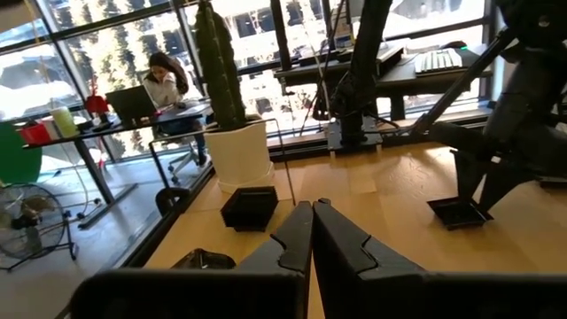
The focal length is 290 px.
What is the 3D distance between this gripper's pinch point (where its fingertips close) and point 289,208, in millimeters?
337

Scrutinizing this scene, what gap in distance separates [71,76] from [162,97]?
5.996 ft

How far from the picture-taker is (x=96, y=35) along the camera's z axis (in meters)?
3.216

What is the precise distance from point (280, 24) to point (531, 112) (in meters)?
1.031

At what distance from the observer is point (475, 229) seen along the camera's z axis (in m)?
0.382

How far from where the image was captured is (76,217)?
256.1cm

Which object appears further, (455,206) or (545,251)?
(455,206)

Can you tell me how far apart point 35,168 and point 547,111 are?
13.568 ft

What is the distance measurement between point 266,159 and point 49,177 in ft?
12.884

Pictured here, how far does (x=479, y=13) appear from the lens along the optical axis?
2791 millimetres

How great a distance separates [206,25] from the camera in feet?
1.632

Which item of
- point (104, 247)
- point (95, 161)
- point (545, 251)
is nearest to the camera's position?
point (545, 251)

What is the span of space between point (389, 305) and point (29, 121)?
297.5 centimetres

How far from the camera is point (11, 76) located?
3330 millimetres

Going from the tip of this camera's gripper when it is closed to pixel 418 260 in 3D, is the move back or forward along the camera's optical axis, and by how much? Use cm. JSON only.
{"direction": "forward", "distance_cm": 24.6}

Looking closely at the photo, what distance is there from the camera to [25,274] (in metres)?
1.958

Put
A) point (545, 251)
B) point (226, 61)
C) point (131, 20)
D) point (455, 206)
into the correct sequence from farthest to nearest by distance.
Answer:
point (131, 20) → point (226, 61) → point (455, 206) → point (545, 251)

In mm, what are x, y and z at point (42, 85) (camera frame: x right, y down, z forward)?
(-2885, -912, 3362)

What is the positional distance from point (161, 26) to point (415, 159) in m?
3.374

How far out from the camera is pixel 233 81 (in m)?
0.552

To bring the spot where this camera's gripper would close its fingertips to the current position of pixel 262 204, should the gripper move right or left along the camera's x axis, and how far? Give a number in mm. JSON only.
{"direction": "left", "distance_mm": 43}

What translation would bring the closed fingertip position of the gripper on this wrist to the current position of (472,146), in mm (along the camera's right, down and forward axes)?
(225, -39, 249)

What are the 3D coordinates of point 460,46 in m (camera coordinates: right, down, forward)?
(0.750, -0.499, 1.223)

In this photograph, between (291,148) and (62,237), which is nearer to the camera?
(291,148)

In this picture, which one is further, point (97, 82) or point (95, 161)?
point (97, 82)

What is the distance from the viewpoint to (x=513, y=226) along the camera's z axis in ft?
1.228

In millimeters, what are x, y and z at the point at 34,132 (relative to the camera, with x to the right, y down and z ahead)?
(-1879, -223, 2113)
